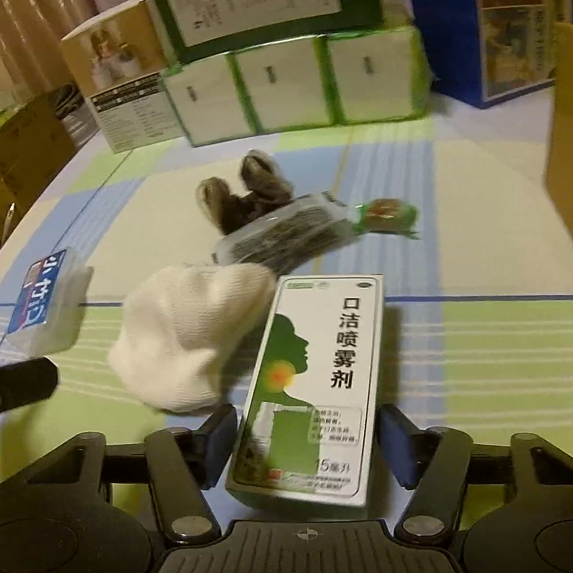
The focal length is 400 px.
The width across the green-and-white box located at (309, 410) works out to 4.6 centimeters.
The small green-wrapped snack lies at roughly 24.2 centimeters from the camera.
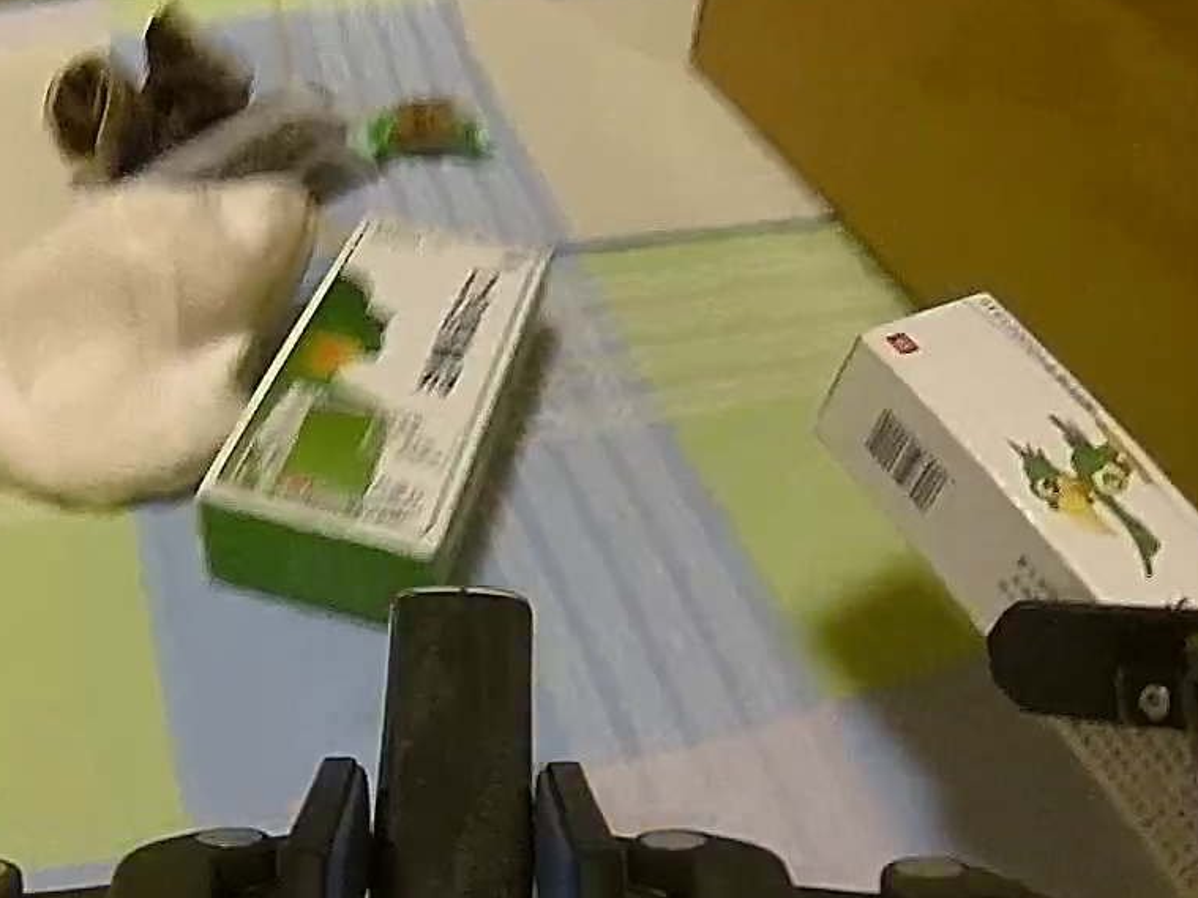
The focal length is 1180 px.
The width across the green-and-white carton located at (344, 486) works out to 5.7 centimeters.
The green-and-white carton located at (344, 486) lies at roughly 25.9 centimeters from the camera.
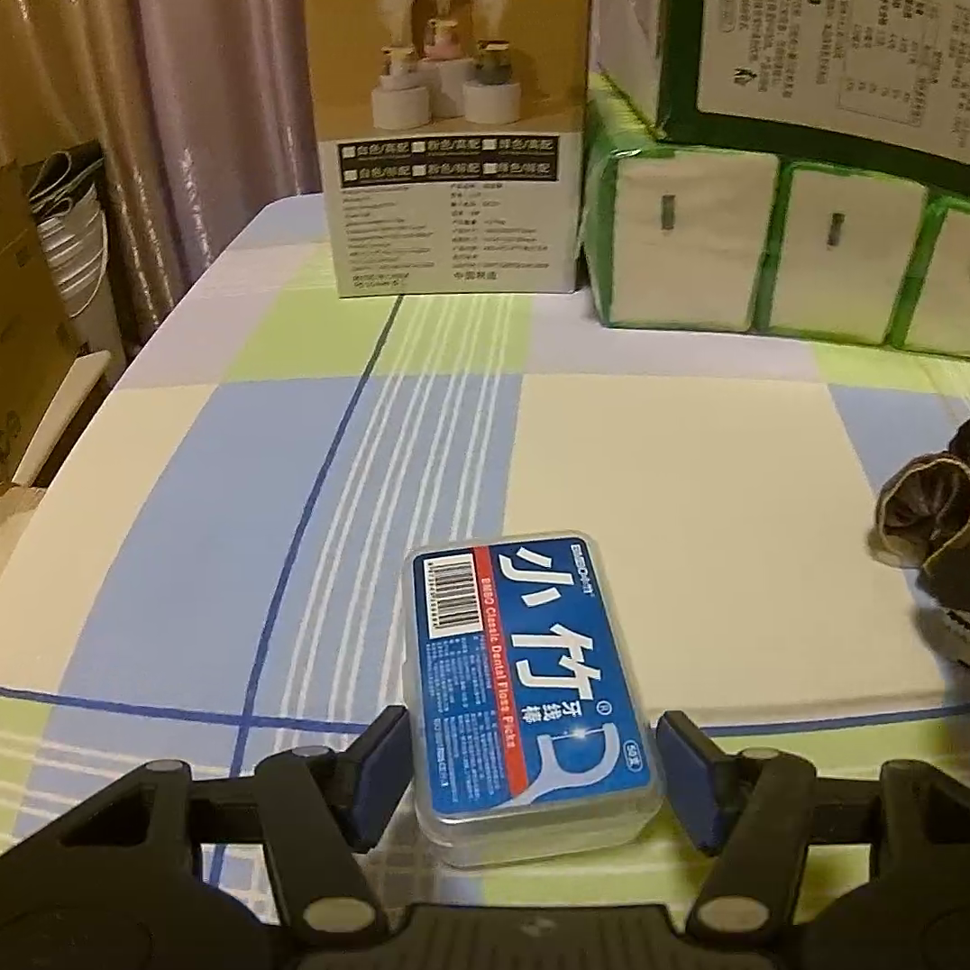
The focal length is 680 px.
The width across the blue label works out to 4.5 centimeters.
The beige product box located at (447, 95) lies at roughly 25.9 centimeters from the camera.
